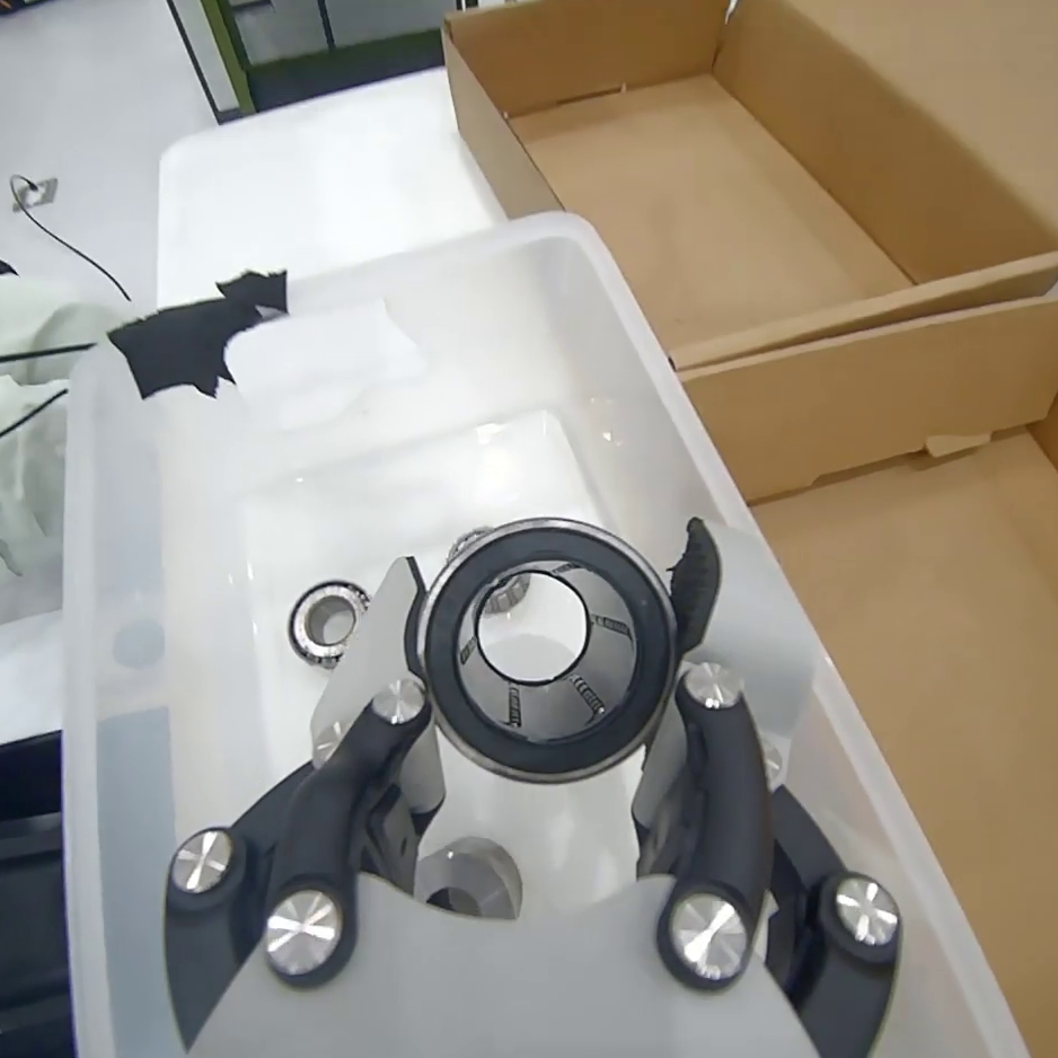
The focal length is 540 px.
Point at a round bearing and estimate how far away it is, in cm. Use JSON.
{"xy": [329, 611], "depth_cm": 23.2}
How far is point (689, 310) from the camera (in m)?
0.295
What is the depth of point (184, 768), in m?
0.219
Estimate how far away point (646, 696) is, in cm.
10.0
